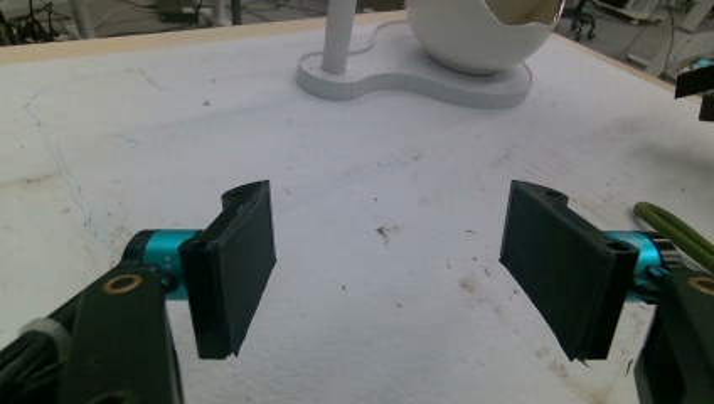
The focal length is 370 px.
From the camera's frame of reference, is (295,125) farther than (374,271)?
Yes

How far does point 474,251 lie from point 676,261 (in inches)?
4.89

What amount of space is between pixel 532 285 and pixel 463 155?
0.18 m

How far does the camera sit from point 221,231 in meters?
0.08

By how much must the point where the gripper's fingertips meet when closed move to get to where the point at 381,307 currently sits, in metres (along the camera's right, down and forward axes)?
(0.001, 0.040, 0.052)

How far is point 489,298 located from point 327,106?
180 mm

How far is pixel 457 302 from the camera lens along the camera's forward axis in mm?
175

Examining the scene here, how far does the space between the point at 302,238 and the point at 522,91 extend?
0.883ft

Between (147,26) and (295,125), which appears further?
(147,26)

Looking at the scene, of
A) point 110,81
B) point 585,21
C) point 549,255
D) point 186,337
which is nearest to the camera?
point 549,255

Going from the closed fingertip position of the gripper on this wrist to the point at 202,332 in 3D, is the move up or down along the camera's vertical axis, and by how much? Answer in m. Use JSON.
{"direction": "down", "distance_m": 0.019}

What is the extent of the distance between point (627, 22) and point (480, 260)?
457.3 cm

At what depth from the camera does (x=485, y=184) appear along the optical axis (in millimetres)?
246

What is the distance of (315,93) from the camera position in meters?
0.29

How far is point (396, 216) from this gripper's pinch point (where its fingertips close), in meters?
0.10

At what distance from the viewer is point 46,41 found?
141.6cm

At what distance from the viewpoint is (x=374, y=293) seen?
0.17 m

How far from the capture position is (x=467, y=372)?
0.15m

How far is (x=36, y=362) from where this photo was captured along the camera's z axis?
5.8 cm

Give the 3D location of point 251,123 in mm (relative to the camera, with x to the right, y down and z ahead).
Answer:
(-72, -53, 248)

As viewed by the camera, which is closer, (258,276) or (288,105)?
(258,276)

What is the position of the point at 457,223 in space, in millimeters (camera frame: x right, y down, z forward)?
(58, 12, 214)

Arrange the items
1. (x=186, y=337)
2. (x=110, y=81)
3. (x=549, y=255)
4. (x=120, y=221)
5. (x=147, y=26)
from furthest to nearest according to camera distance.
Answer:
(x=147, y=26)
(x=110, y=81)
(x=120, y=221)
(x=186, y=337)
(x=549, y=255)

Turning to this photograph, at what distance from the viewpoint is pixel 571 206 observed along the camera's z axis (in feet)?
0.81

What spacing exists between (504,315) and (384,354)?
65 mm

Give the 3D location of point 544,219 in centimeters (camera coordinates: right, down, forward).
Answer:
(4.6, 0.4, 8.9)

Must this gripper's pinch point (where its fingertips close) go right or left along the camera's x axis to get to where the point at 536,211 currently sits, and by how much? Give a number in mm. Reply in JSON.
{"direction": "right", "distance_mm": 36}
